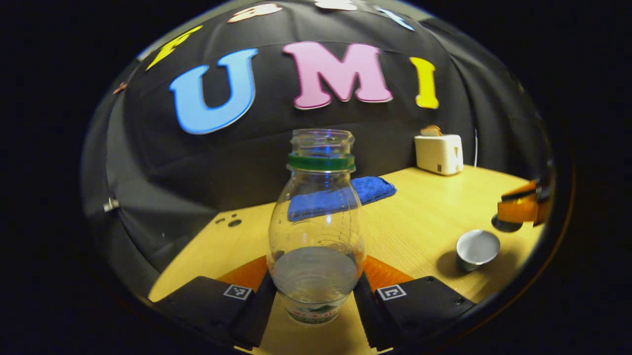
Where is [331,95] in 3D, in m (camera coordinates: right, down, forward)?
(0.049, -0.299, 0.428)

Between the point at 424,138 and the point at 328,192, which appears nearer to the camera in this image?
the point at 328,192

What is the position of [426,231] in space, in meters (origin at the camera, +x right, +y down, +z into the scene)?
(0.219, 0.117, 0.239)

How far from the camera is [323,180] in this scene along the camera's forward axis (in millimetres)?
76

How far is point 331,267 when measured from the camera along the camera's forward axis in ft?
0.23

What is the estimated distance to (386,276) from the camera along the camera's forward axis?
75mm

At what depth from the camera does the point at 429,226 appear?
250 mm

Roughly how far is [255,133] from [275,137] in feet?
0.22

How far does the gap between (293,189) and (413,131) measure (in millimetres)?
664

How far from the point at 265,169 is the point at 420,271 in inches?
19.66

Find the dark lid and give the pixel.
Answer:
[506,225]

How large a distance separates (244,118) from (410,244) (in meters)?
0.55

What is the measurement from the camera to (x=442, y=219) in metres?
0.25

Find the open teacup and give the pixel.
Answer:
(476, 249)

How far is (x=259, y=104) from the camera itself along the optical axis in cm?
40.2

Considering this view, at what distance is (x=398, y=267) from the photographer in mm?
186

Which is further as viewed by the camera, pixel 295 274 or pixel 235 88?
pixel 235 88

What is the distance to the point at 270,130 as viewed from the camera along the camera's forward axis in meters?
0.44

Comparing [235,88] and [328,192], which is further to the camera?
[235,88]
